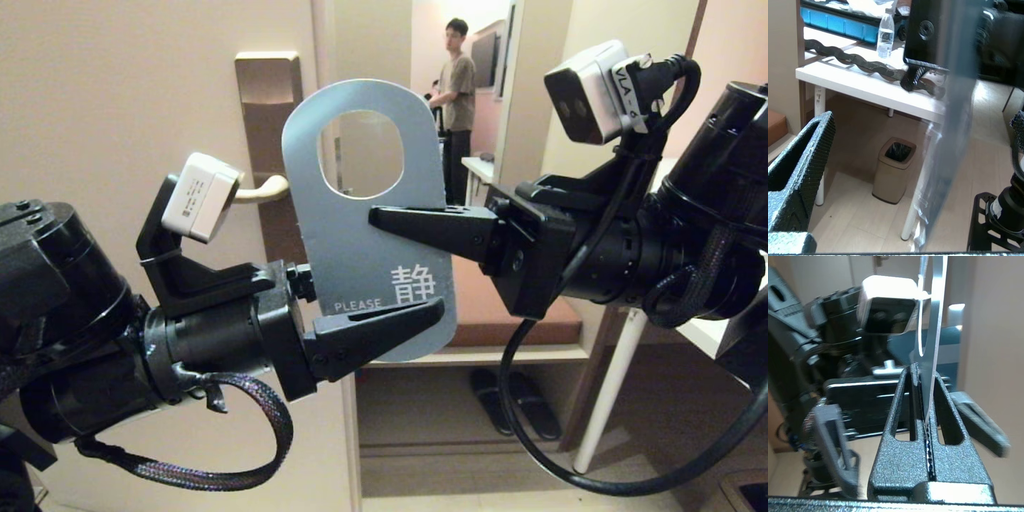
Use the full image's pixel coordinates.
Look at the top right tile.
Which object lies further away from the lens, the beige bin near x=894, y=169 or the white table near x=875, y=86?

beige bin

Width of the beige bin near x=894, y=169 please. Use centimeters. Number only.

17.2

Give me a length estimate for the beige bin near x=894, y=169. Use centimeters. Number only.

36.0

